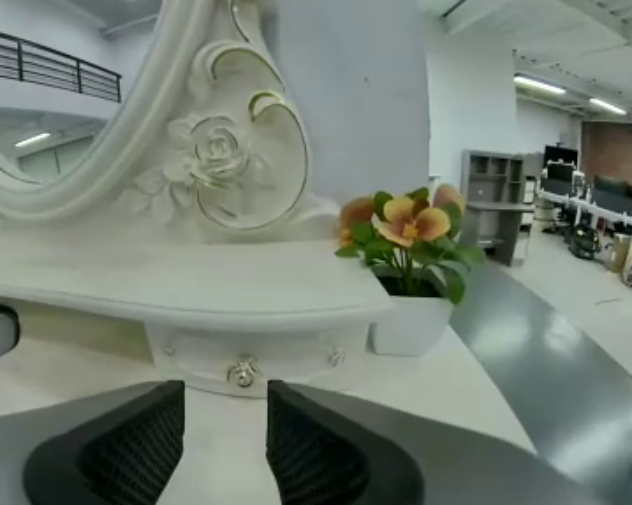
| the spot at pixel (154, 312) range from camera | 14 centimetres |
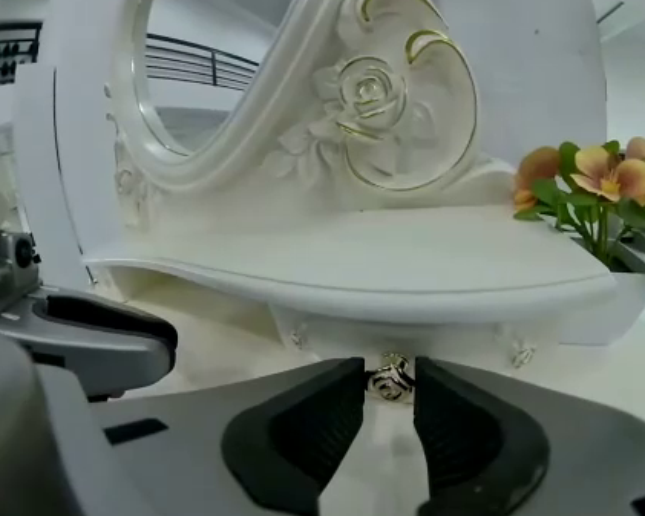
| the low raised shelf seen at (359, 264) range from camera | 10 centimetres |
